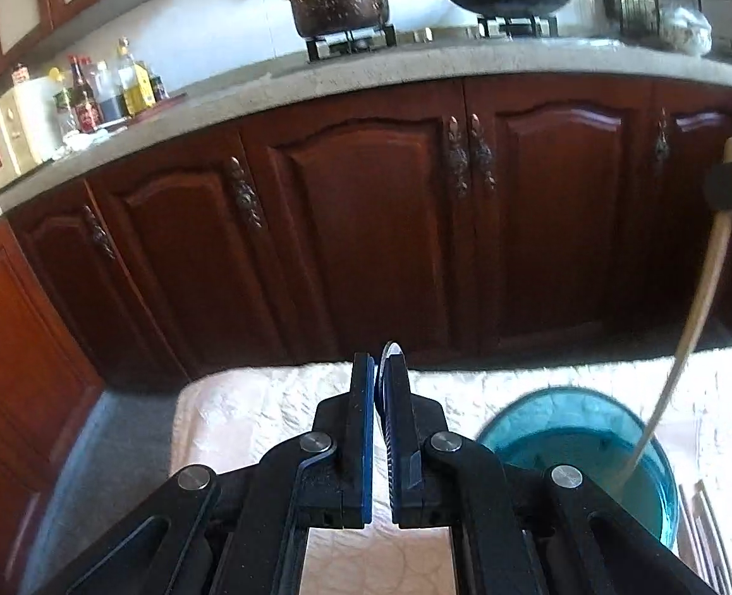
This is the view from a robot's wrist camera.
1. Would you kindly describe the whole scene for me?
This is a kitchen with dark reddish-brown wooden cabinets beneath a grey countertop, which holds cookware on burners and a group of bottles on the left. In the foreground, a black two-fingered gripper reaches over a pale, textured covering. A translucent teal container with a long wooden stick in it stands on the right.
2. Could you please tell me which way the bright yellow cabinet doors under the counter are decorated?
The cabinet doors under the counter are actually dark reddish-brown, with raised arched panels.
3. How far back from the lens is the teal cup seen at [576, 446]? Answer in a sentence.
The teal cup seen at [576, 446] has a depth from the camera of 6.6 in.
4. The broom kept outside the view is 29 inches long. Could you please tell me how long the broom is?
29 inches
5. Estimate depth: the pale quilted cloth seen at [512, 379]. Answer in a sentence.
Looking through the camera, the pale quilted cloth seen at [512, 379] is about 11.6 in away.
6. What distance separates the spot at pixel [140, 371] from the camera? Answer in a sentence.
In camera coordinates, the spot at pixel [140, 371] has a depth of 40.7 in.
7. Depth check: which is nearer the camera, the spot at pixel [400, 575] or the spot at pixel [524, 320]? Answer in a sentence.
Between the spot at pixel [524, 320] and the spot at pixel [400, 575], the nearer to the camera turns out to be the spot at pixel [400, 575].
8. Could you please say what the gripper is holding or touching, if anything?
The gripper appears to be holding a thin, shiny, round-edged object between its fingers.
